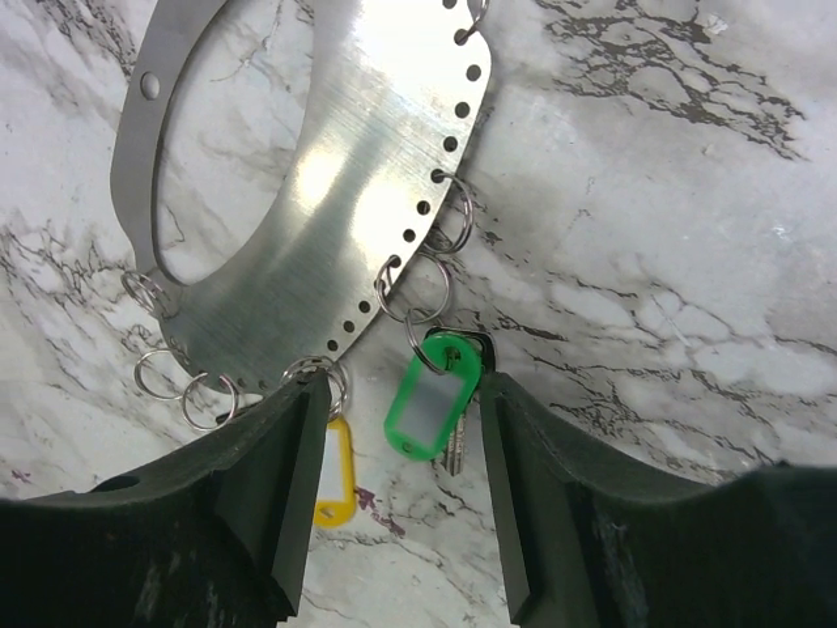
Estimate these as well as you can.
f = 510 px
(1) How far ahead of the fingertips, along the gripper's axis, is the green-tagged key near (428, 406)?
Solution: 7 millimeters.
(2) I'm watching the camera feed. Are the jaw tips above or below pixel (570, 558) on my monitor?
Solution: Above.
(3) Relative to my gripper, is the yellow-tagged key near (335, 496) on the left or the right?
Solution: Left.
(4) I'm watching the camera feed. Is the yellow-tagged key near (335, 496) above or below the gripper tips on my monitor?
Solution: Below.
